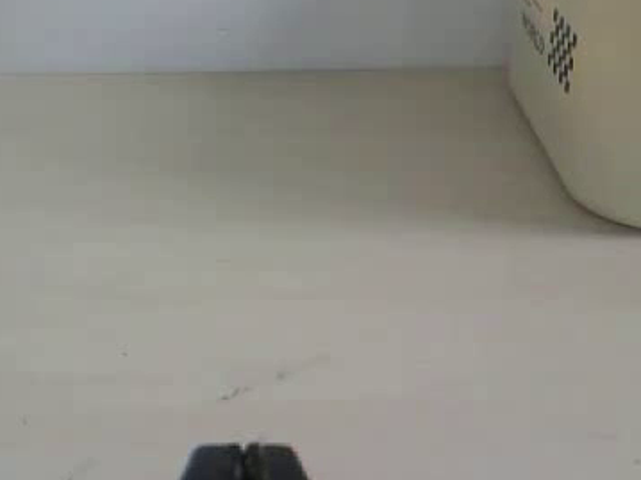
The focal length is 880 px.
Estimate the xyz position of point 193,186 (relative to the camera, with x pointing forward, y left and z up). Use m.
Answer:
(0.522, 0.076, 0.032)

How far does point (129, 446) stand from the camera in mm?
347

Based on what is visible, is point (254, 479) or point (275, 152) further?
point (275, 152)

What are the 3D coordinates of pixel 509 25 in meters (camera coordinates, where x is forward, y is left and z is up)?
(0.658, -0.135, 0.154)

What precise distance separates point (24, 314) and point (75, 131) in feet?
0.646

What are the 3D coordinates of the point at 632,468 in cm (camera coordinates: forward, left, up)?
(35.1, -12.0, -8.9)

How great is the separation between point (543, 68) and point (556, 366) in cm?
21.5

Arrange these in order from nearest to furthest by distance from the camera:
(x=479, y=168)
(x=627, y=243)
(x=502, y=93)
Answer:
(x=627, y=243) < (x=479, y=168) < (x=502, y=93)

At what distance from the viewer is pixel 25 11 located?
625 millimetres

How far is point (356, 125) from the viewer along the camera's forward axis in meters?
0.595

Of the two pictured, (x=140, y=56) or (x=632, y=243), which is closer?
(x=632, y=243)

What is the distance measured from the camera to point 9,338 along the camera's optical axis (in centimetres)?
40.0

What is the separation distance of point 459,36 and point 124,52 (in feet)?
0.807

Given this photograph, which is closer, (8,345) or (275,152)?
(8,345)

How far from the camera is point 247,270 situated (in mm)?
453

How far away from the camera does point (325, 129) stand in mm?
589

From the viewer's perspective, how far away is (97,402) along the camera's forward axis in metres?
0.367

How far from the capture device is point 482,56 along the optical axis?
0.670 meters

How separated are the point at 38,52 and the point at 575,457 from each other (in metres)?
0.478

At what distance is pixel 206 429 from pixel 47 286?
132 millimetres

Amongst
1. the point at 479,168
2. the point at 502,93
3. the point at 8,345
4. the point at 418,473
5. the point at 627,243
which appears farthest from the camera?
the point at 502,93

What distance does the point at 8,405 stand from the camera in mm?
364

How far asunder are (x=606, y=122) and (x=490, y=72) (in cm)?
21.0
